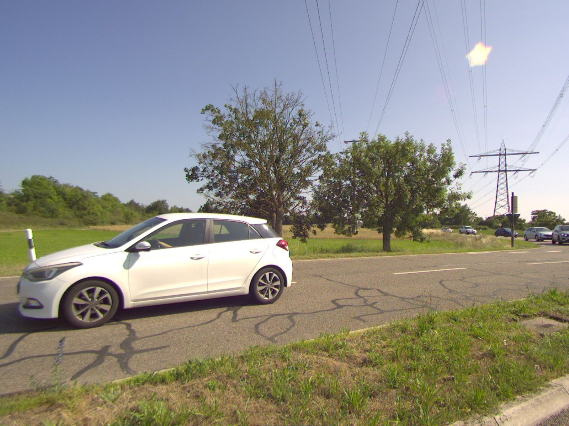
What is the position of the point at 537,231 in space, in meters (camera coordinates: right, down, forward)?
(25.95, 1.80, 34.71)

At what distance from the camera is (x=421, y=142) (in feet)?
54.1

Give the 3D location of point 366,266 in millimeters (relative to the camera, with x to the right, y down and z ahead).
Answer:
(2329, 1478, 9882)

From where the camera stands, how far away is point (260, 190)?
14888mm

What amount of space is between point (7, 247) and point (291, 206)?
17.2 meters

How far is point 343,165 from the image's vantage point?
778 inches

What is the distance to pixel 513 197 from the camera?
906 inches

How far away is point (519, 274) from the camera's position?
874cm

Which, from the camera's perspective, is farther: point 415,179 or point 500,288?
point 415,179

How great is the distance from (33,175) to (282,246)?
8294 centimetres

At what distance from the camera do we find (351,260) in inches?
435

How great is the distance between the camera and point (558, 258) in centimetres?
1270

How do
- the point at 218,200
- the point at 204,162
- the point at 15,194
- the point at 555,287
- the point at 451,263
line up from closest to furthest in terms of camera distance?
the point at 555,287, the point at 451,263, the point at 218,200, the point at 204,162, the point at 15,194

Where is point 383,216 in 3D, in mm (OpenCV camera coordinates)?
(5328, 159, 18518)

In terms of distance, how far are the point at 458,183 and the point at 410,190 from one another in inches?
114

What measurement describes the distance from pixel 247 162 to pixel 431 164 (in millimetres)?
9607

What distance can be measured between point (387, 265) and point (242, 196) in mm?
6863

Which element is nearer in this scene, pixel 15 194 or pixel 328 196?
pixel 328 196

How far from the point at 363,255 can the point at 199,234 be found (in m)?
8.34

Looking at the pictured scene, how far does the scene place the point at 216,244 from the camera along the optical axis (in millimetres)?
5512

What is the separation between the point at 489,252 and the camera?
14.7 meters

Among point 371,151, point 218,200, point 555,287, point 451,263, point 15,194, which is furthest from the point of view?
point 15,194

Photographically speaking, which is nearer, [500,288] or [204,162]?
[500,288]
